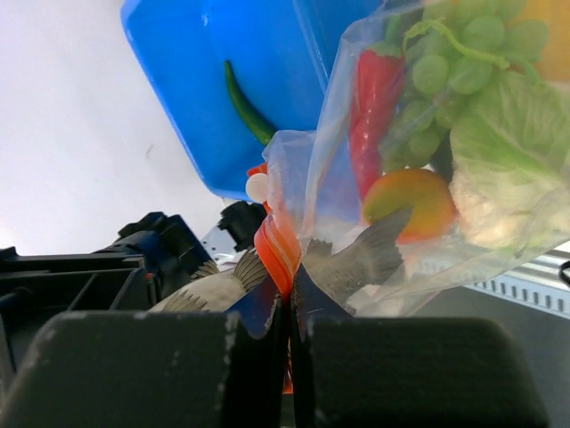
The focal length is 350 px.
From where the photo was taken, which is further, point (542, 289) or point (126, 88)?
point (126, 88)

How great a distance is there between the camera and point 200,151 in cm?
55.7

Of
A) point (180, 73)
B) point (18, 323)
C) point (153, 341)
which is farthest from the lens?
point (180, 73)

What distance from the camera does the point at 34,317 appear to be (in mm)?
175

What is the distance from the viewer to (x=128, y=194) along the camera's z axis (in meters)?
0.80

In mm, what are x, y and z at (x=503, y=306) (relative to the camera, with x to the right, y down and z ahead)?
(277, 125, 429)

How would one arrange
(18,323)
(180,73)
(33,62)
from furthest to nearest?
1. (33,62)
2. (180,73)
3. (18,323)

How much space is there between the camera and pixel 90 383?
33 millimetres

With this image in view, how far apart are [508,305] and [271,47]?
1.500 feet

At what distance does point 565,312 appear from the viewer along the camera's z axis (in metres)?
0.37

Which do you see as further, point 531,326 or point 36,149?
point 36,149

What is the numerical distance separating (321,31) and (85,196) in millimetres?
683

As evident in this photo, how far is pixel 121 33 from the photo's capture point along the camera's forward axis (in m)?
0.74

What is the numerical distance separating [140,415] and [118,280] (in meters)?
0.17

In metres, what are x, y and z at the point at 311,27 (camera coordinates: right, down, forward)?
(0.018, -0.138, 0.257)

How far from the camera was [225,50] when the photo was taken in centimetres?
52.1

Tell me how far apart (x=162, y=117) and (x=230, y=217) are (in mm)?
363

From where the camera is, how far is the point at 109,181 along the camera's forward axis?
77.1 centimetres

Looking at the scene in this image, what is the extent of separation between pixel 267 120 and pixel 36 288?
1.374 ft

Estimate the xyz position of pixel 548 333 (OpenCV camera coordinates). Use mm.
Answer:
(306, 147, 392)

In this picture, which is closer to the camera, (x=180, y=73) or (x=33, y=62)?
(x=180, y=73)

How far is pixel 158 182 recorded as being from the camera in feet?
2.74

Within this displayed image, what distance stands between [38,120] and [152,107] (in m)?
0.23
